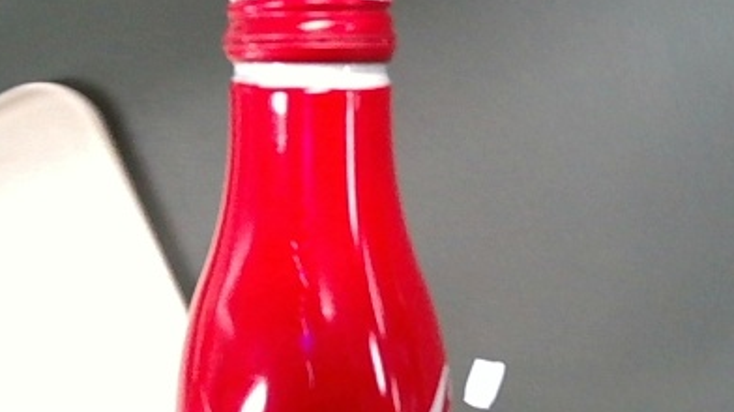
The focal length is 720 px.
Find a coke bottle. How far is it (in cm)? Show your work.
Position in the image: (315, 386)
Edge pixels: (191, 312), (433, 312)
Size in pixels = 433 − 191 = 242 px
Real size ≈ 4.0 cm
Distance = focal length × real size / size in pixels = 720 × 4.0 / 242 = 11.9 cm
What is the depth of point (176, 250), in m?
0.428
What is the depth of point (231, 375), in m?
0.114
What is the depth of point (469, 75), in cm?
39.7
